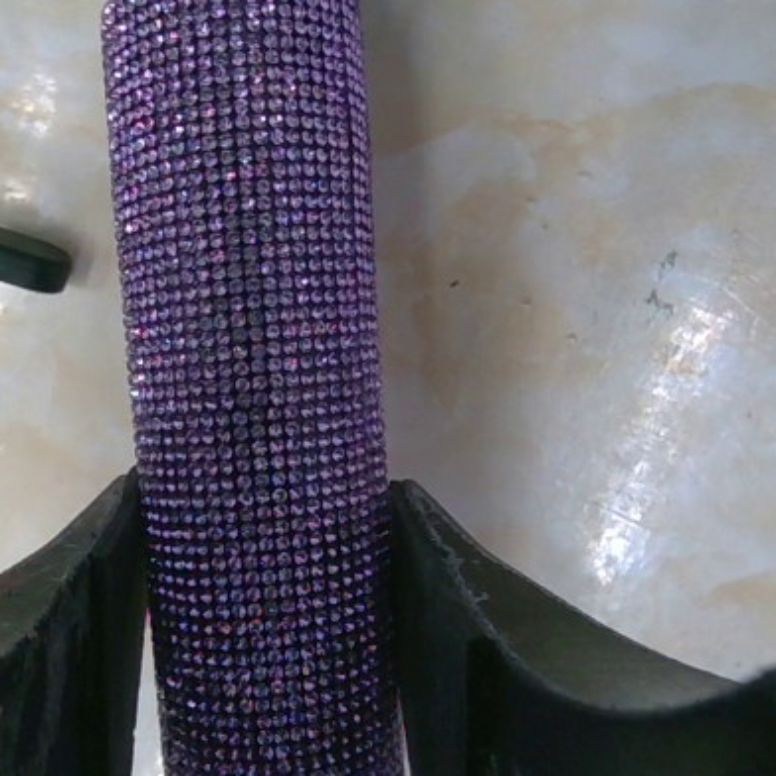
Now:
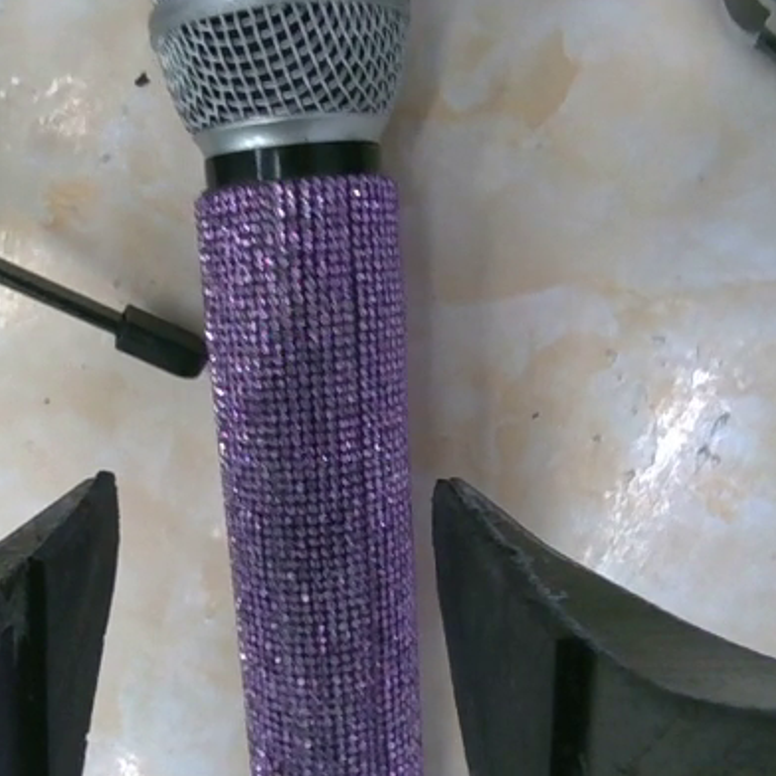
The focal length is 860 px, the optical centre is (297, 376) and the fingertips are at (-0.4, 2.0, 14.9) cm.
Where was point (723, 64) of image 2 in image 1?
out of view
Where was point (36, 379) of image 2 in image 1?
out of view
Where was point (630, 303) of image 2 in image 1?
[547, 137]
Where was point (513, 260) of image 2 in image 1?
[403, 105]
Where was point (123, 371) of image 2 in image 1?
out of view
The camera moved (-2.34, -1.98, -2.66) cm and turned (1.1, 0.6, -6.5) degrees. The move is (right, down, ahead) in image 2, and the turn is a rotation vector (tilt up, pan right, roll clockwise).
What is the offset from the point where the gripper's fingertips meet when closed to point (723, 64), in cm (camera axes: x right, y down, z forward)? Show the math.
Same point in image 1: out of view, so can't triangulate
Depth by eye ~ 17.5 cm
Right of the camera = (x - centre x) * depth / focal length = (723 - 297) * 17.5 / 860 = 8.7 cm
Down from the camera = (y - centre y) * depth / focal length = (64 - 376) * 17.5 / 860 = -6.3 cm
From the fingertips = (right, down, depth) - fingertips = (8.7, -6.3, 17.5) - (-0.4, 2.0, 14.9) = (9.1, -8.3, 2.6) cm
Between the fingers? no
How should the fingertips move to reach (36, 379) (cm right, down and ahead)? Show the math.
Same point in image 1: out of view, so can't triangulate
Depth by eye ~ 21.8 cm
Right of the camera = (x - centre x) * depth / focal length = (36 - 297) * 21.8 / 860 = -6.6 cm
Down from the camera = (y - centre y) * depth / focal length = (379 - 376) * 21.8 / 860 = 0.1 cm
From the fingertips = (right, down, depth) - fingertips = (-6.6, 0.1, 21.8) - (-0.4, 2.0, 14.9) = (-6.2, -1.9, 6.9) cm
Between the fingers? no
